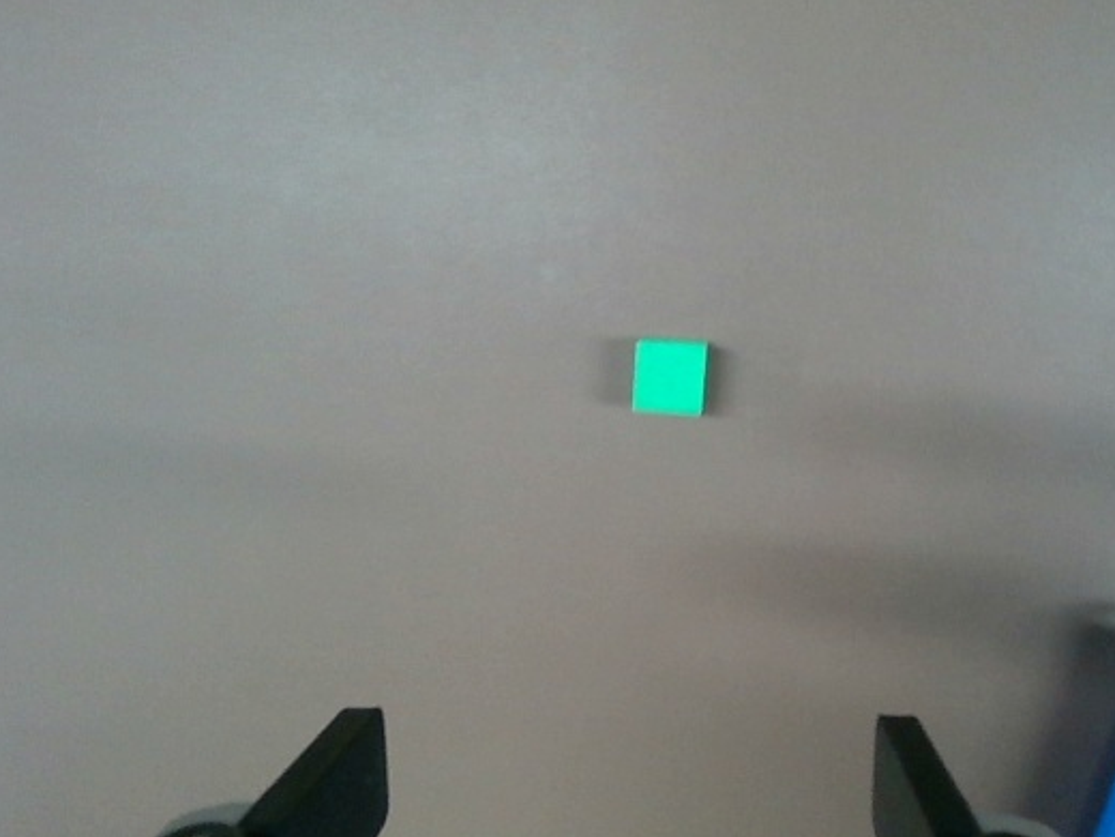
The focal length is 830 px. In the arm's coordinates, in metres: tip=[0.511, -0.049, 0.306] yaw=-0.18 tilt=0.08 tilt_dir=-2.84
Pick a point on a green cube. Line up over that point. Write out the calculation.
Green cube: at (672, 376)
Spot straight below the gripper: (703, 505)
Offset right in the picture ≈ -0.013 m
Offset up in the picture ≈ 0.067 m
Picture right, in the arm's axes = (cos(yaw), sin(yaw)) = (cos(-0.18), sin(-0.18)) = (0.984, -0.179)
Picture up, in the arm's axes = (-sin(yaw), cos(yaw)) = (0.179, 0.984)
Move = offset right × picture right + offset up × picture up = -0.013 × (0.984, -0.179) + 0.067 × (0.179, 0.984) = (-0.001, 0.068) m
Goal = tip + move = (0.511, -0.049) + (-0.001, 0.068) = (0.510, 0.019) m
Distance to move = √((-0.001)² + 0.068²) = 0.068 m
Already lined up (within 0.02 m)? 0.068 ≥ 0.02, so no
